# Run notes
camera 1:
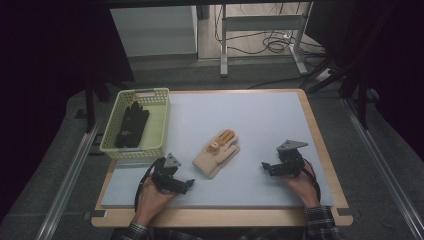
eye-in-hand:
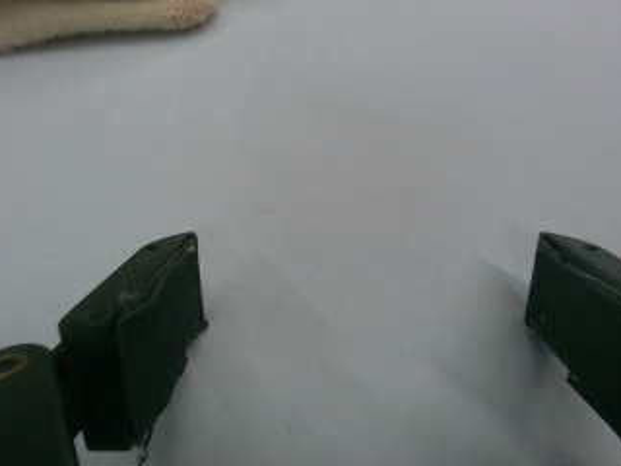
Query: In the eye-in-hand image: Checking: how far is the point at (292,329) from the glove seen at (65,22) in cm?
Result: 13.7 cm
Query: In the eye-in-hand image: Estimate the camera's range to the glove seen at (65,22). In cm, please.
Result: 15.2 cm
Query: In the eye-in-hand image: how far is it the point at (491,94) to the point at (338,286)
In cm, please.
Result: 8.7 cm
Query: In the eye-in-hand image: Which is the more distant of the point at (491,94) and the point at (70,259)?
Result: the point at (491,94)
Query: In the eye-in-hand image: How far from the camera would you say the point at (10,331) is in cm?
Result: 10.6 cm
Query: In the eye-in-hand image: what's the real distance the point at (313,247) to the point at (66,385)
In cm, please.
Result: 6.5 cm
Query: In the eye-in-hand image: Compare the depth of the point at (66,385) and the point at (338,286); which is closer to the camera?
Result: the point at (66,385)
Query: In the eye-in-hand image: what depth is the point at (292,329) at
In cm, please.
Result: 10.3 cm
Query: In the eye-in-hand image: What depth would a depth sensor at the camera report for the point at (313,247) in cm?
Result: 11.3 cm
